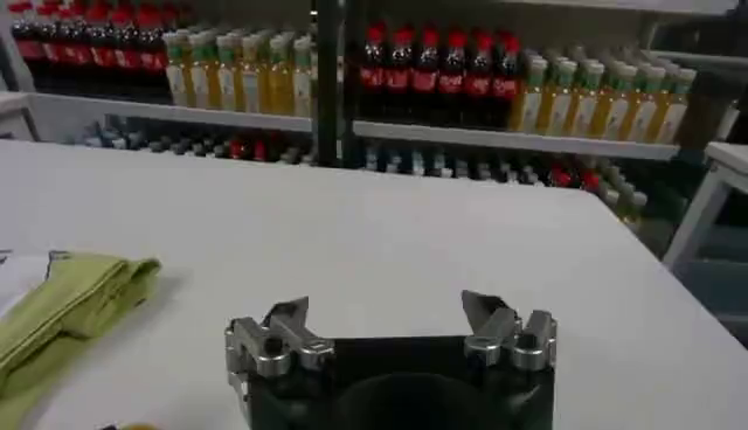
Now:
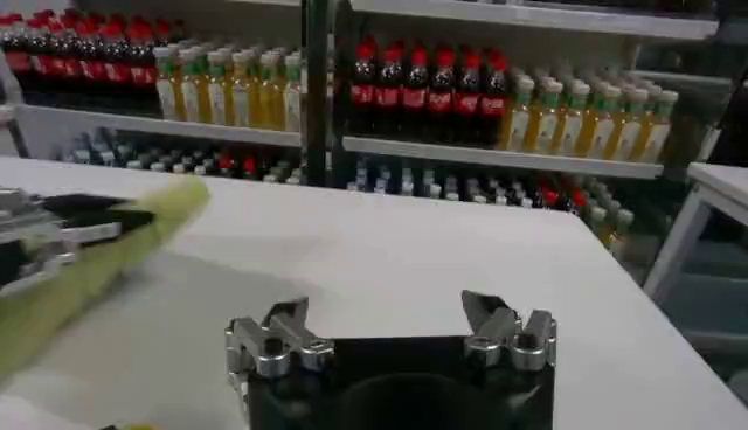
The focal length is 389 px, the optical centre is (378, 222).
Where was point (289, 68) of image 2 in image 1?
[298, 52]
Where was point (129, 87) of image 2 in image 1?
[139, 73]
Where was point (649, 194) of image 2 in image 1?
[663, 176]
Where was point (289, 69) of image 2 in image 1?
[298, 53]
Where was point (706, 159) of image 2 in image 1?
[725, 139]
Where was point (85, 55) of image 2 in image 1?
[96, 42]
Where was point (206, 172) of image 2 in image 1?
[216, 157]
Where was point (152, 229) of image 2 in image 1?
moved
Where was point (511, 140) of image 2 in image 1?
[523, 122]
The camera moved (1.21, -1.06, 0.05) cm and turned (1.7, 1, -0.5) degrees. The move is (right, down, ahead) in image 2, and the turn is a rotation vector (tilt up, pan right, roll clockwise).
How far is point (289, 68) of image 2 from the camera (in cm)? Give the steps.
In image 1: (298, 52)
Lens distortion: small
Without the rotation = (298, 52) rotated by (-1.7, -1, 0.5) degrees = (293, 64)
Parallax in x = 293 - 289 = 4 px, too small to triangulate
Depth ≈ 104.1 cm
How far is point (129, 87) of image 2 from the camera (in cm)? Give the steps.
In image 1: (139, 73)
Lens distortion: small
Without the rotation = (139, 73) rotated by (-1.7, -1, 0.5) degrees = (134, 82)
Parallax in x = 134 - 129 = 5 px, too small to triangulate
Depth ≈ 108.0 cm
